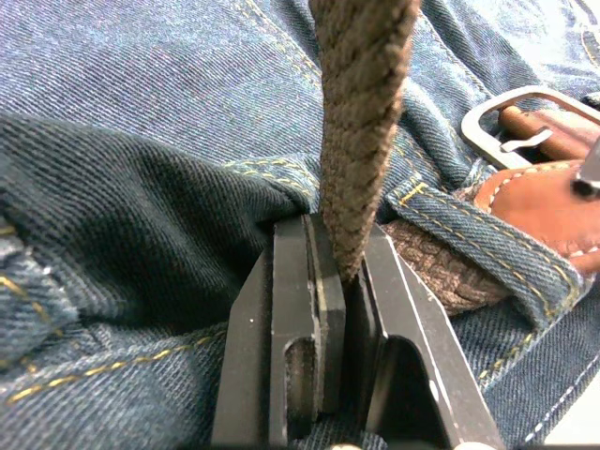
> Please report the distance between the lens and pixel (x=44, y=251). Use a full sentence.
By my estimate, pixel (x=44, y=251) is 6.3 cm from the camera.
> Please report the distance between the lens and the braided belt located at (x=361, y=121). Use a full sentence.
By my estimate, the braided belt located at (x=361, y=121) is 5.3 cm from the camera.
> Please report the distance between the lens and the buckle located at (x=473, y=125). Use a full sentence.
By my estimate, the buckle located at (x=473, y=125) is 13.3 cm from the camera.
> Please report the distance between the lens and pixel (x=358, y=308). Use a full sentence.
By my estimate, pixel (x=358, y=308) is 6.3 cm from the camera.
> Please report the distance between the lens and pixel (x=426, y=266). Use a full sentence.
By my estimate, pixel (x=426, y=266) is 9.0 cm from the camera.
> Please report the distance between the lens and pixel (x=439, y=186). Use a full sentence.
By my estimate, pixel (x=439, y=186) is 11.8 cm from the camera.
